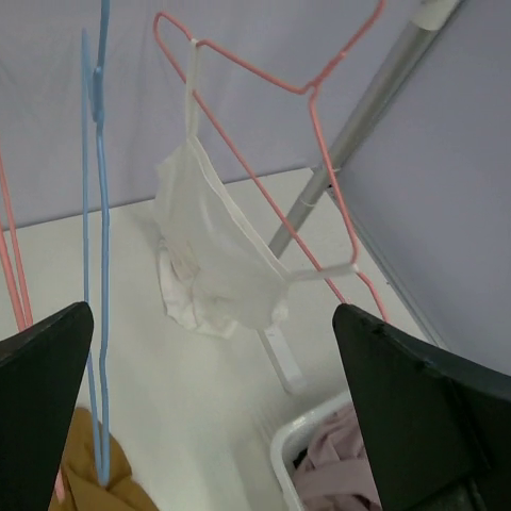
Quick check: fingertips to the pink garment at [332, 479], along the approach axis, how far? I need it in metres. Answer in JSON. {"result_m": 0.036}
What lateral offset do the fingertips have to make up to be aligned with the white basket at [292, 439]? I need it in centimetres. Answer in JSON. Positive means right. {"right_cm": 8.8}
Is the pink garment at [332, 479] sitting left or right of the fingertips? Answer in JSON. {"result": "right"}
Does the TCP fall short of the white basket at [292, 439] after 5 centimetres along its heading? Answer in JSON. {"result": true}
